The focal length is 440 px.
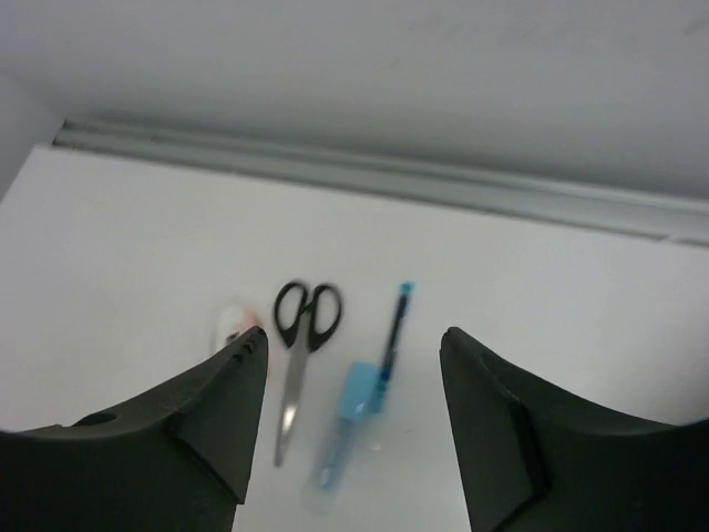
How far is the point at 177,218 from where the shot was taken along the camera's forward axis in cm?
46.3

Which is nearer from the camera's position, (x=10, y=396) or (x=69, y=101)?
(x=10, y=396)

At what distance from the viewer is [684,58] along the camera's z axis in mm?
286

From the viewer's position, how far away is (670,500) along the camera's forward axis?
0.05m

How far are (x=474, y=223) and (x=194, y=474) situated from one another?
34.7cm

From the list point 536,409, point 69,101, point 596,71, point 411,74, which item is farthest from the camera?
point 69,101

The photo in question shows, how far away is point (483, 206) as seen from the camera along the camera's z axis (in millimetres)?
409

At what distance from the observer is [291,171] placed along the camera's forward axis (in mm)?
470

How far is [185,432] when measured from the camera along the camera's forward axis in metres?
0.08

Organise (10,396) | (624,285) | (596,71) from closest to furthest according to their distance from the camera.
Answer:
(596,71) → (624,285) → (10,396)

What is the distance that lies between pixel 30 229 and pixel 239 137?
0.876 ft

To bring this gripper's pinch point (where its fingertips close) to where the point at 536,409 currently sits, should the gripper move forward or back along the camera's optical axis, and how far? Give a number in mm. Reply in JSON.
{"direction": "back", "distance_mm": 71}

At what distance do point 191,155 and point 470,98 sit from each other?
0.32m

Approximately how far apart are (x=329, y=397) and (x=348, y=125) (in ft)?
0.89

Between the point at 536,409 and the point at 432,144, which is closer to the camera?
the point at 536,409

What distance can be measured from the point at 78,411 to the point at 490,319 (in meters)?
0.39

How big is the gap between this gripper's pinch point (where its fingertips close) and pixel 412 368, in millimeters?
222

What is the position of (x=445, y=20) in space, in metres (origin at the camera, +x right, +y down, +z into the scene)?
(0.062, -0.180, 0.314)

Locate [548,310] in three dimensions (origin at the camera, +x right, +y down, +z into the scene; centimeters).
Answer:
(15.3, 3.4, 35.1)

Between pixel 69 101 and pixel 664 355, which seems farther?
pixel 69 101

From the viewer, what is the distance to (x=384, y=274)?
0.39 meters

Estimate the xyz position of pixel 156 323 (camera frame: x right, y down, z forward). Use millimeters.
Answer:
(-199, 53, 424)

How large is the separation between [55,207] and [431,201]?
1.431 ft

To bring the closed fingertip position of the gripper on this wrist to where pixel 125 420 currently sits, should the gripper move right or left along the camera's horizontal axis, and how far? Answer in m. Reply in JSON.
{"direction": "left", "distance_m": 0.037}

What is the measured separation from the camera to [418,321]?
0.37m

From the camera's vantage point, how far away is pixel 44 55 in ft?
1.66

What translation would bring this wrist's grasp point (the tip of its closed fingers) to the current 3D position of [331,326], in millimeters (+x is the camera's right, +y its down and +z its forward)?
(-23, 27, 231)
